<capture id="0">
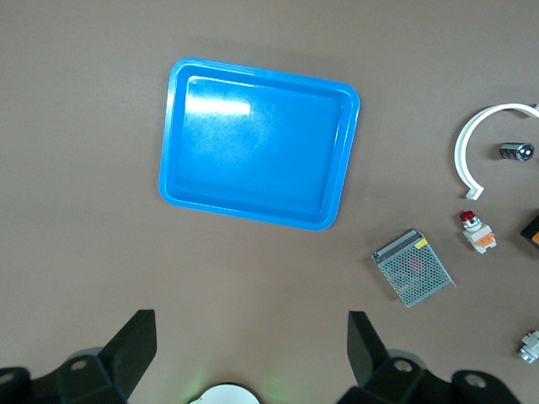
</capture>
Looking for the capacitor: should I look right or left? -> right
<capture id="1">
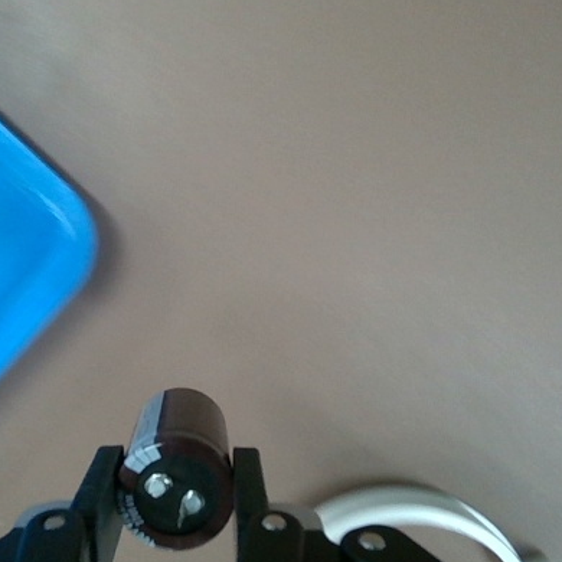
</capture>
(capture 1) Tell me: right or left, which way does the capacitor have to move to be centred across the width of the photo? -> right
